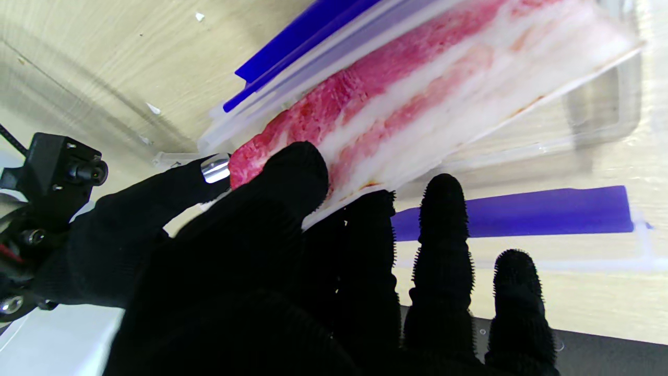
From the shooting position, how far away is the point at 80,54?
22.2 cm

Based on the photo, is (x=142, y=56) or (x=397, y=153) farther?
(x=142, y=56)

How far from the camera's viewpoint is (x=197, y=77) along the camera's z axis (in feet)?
0.654

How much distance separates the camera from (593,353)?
1.158 feet

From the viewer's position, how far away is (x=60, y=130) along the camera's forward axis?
0.352 m

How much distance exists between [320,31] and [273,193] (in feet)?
0.343

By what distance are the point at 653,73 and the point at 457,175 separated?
0.339 ft

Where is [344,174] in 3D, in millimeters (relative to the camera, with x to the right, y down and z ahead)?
(1, -6, 113)

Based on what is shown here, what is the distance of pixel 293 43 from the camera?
0.150 m

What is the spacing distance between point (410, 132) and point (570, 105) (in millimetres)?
91

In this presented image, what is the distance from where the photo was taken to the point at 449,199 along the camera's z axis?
0.129 meters

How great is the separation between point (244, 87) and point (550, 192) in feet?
0.686

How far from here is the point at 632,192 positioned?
167mm

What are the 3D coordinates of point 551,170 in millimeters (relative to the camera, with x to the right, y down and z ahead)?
(124, -11, 167)

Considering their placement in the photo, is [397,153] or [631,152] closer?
[397,153]

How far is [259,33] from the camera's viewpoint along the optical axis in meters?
0.156

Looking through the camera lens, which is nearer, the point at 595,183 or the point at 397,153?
the point at 397,153
